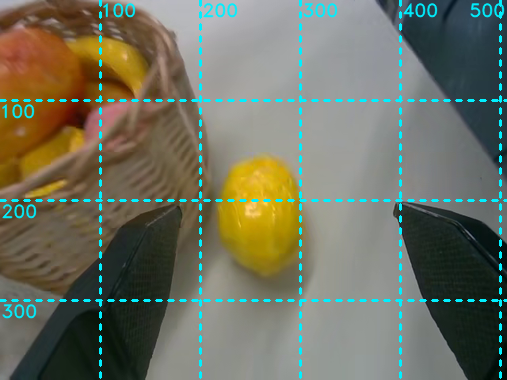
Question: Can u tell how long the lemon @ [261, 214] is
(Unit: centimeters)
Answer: 7.3 cm.

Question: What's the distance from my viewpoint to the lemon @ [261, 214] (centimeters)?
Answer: 17.2 cm.

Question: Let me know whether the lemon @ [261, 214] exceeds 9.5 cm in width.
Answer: No.

